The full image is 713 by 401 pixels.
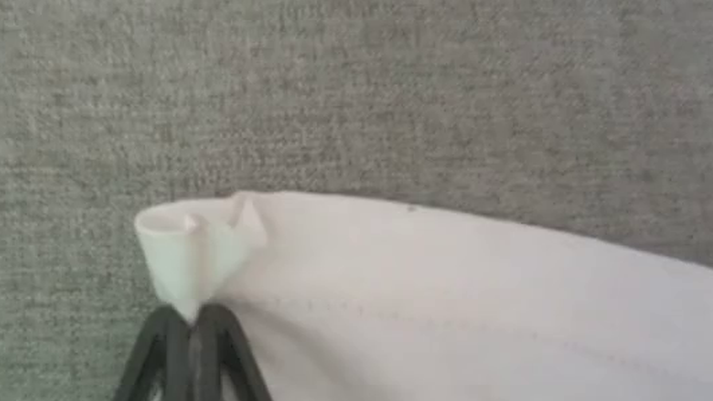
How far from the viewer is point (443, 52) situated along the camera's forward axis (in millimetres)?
128

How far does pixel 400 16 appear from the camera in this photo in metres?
0.13

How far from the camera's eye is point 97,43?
0.376 feet

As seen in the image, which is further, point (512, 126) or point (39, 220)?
point (512, 126)

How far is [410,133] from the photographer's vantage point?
12.3 cm

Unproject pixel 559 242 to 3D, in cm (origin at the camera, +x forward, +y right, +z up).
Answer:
(12.1, 3.3, -0.7)

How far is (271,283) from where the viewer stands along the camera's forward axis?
0.333ft

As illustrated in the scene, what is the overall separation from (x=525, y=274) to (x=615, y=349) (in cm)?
1.9

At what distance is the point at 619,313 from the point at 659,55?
5.1 centimetres

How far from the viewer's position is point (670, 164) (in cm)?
13.3

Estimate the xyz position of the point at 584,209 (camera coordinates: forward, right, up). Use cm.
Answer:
(12.7, 3.9, -0.2)

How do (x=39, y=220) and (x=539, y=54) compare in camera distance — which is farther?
(x=539, y=54)

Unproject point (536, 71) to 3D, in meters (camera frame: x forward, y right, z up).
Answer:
(0.131, 0.032, 0.023)

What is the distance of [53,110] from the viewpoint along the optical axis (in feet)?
0.36

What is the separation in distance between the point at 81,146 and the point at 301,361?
0.05m

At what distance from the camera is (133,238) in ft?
0.35

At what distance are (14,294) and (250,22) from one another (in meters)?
0.06

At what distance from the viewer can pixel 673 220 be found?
131 mm

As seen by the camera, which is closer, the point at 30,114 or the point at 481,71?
the point at 30,114

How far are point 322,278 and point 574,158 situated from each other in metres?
0.05

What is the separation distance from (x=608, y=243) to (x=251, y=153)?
6.3 centimetres
